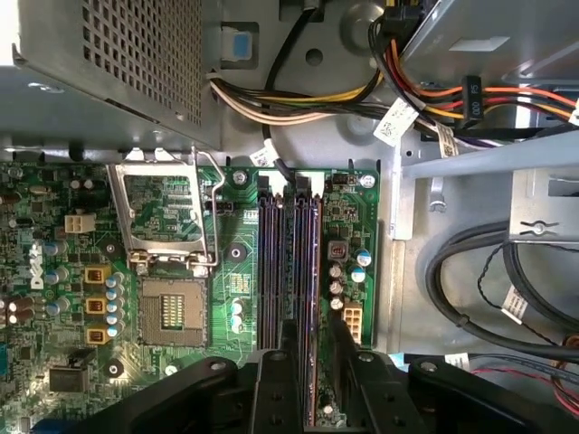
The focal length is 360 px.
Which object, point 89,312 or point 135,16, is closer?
point 135,16

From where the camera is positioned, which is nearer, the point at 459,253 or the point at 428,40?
the point at 428,40

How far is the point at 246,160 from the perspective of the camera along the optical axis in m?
0.212

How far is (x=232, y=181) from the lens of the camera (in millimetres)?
204

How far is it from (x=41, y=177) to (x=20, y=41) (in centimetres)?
17.7

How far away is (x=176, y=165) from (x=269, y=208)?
54mm

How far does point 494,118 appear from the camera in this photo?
0.200m

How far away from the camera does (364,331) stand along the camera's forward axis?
0.210m

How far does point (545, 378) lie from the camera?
0.212 meters

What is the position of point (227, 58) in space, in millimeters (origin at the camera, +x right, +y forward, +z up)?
(-36, 207, 95)

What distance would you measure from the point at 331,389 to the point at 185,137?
6.30 inches

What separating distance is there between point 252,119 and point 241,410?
6.14 inches

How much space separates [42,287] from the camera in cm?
21.5

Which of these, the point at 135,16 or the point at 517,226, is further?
the point at 517,226

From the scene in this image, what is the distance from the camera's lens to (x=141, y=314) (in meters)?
0.211

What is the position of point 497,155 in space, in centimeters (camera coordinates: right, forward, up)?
(6.0, 10.2, 1.9)

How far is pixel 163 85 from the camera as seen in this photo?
0.411ft

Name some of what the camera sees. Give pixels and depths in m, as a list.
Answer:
- open CPU socket (168, 311): 0.212 m
